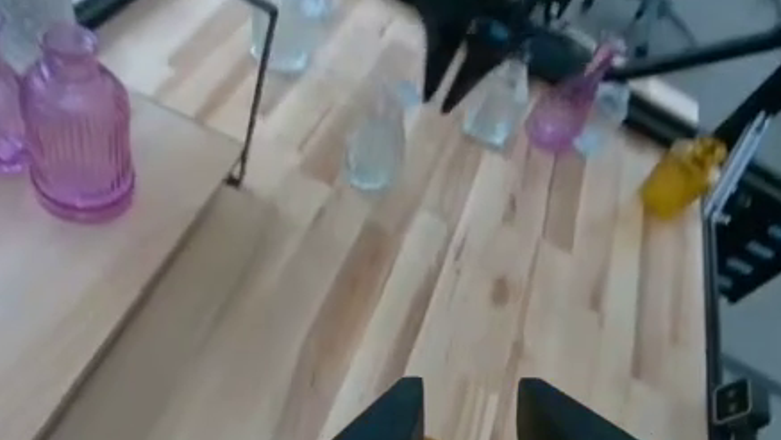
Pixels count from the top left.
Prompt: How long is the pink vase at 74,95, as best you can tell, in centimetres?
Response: My estimate is 12.5cm.

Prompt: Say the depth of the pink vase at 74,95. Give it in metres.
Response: Roughly 0.342m.

